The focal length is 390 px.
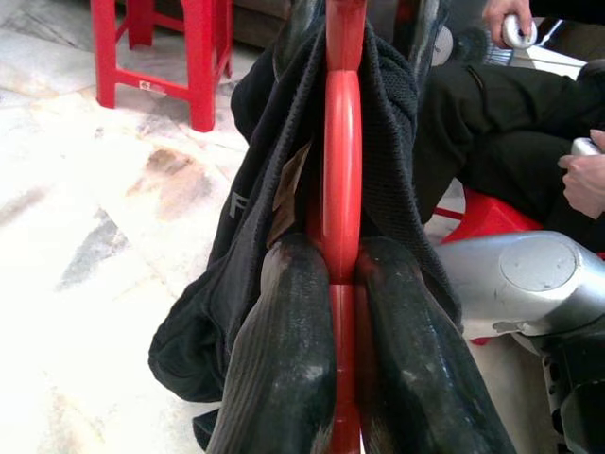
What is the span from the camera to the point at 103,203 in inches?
36.94

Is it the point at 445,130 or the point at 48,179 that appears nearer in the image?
the point at 445,130

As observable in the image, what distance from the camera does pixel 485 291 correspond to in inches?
12.67

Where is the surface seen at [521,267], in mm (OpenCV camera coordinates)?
(176, 33, 312)

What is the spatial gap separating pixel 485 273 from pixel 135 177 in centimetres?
93.2

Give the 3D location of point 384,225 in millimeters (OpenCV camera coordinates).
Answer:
(21, 0, 104)

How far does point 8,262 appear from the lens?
0.800 meters

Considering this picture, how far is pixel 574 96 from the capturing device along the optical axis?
0.622 m

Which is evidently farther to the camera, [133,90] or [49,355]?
[133,90]

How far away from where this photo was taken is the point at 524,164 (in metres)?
0.625

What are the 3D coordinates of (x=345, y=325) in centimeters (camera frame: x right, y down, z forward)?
(0.8, 2.0, 7.8)

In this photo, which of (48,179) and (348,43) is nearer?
(348,43)

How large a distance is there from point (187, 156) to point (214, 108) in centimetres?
17.2

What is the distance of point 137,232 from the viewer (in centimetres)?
92.7

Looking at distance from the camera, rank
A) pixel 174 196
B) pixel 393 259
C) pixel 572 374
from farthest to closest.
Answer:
pixel 174 196, pixel 572 374, pixel 393 259

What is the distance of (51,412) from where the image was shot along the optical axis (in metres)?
0.682

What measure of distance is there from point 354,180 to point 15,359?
87.9cm

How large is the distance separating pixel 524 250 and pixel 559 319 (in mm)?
59

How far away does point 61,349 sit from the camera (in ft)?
2.433

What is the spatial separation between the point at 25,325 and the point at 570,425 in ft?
2.903

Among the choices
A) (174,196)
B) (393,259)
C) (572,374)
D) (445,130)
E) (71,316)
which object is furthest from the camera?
(174,196)

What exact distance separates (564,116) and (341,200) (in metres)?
0.711

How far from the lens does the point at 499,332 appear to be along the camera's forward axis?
0.335 m
